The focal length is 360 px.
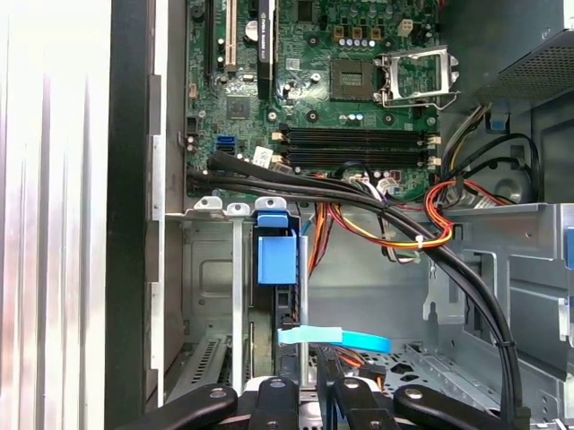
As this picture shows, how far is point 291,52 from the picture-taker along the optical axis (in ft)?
1.131

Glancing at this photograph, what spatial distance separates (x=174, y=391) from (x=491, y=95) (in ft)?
1.154

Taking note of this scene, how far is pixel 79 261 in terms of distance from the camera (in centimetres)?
33.9

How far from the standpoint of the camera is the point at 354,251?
1.187 ft

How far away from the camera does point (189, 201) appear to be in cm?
33.3

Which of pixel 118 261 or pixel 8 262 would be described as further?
pixel 8 262

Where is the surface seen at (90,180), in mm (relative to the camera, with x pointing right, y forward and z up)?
(-192, 342, 37)

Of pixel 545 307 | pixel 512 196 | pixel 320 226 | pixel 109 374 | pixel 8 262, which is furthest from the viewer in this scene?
pixel 512 196

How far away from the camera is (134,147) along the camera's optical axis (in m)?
0.177

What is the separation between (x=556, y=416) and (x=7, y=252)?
453 millimetres

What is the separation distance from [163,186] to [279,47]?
22.7 cm

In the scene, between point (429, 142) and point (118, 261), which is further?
point (429, 142)

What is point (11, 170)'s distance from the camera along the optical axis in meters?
0.338

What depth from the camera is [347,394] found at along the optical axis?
10.9cm

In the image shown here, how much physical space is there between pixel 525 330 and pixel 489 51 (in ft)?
0.705

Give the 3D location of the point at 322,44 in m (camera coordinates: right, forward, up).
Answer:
(0.035, 0.347, 0.172)

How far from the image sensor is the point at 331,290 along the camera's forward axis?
1.173 ft

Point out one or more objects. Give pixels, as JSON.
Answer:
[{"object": "light blue flat cable", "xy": [337, 337]}]
